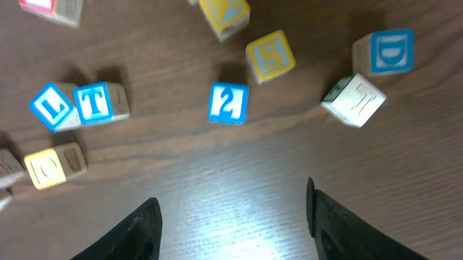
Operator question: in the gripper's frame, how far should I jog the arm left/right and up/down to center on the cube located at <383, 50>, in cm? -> Move the gripper 11.6 centimetres right and 5.2 centimetres up.
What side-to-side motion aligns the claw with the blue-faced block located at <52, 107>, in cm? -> My estimate is 14.9 centimetres left.
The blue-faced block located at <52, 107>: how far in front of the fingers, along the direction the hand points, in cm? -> That'd be 11.2 centimetres.
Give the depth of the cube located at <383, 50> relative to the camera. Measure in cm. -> 17.6 centimetres, roughly.
